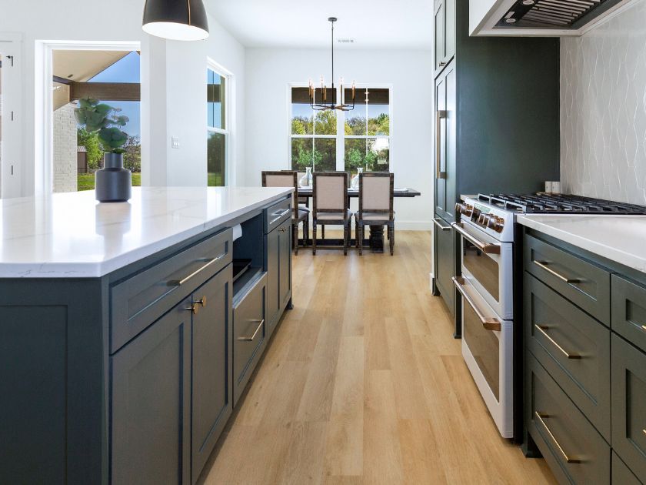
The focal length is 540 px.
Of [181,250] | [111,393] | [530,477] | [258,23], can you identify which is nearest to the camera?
[111,393]

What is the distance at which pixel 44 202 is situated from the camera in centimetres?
227

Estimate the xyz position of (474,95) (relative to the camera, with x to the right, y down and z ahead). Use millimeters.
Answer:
(823, -802, 2859)

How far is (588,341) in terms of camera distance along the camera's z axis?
1.26 metres

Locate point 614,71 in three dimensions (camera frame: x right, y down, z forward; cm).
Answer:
(128, -75, 225)

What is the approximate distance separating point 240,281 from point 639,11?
1985 mm

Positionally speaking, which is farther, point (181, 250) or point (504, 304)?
point (504, 304)

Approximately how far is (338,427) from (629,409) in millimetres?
1193

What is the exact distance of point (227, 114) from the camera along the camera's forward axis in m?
8.00

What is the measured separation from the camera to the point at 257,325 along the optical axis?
250 centimetres

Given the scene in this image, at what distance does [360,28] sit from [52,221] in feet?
21.1

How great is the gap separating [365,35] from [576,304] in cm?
690

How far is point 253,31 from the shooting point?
24.8 ft

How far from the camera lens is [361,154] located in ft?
28.4

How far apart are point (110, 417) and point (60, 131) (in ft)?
20.5

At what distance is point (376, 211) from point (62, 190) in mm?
3648

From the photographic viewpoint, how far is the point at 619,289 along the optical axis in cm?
108

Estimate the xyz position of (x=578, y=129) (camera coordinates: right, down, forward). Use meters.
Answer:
(1.30, -0.57, 2.62)

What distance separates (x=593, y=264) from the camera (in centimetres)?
122

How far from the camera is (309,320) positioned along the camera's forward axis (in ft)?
11.7

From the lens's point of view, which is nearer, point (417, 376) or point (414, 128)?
point (417, 376)

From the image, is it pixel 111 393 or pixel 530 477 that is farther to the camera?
pixel 530 477

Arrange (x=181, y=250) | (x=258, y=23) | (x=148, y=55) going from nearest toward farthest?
(x=181, y=250)
(x=148, y=55)
(x=258, y=23)
